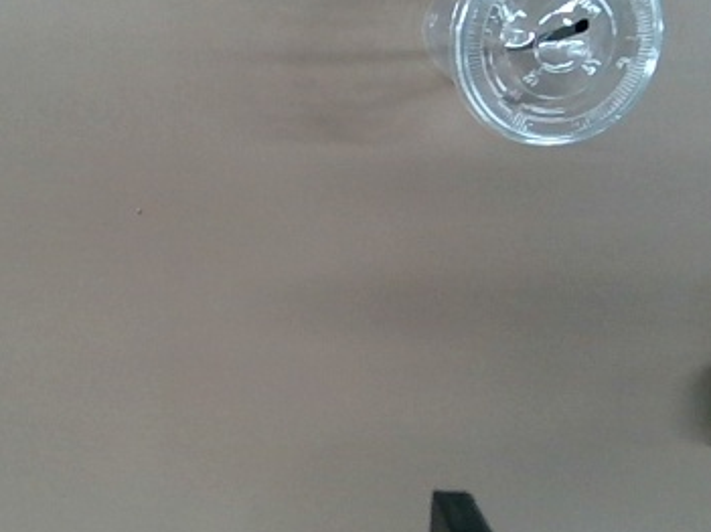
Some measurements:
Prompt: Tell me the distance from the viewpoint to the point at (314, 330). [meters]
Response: 0.555 meters, roughly.

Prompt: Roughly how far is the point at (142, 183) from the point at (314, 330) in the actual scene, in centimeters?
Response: Around 15.8 centimeters, point to point.

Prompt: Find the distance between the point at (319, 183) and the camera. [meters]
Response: Approximately 0.520 meters.

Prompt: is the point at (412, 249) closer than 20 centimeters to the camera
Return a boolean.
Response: False

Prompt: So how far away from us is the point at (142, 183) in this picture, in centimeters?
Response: Looks like 50.0 centimeters.

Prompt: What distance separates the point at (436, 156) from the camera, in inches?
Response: Roughly 20.8 inches.

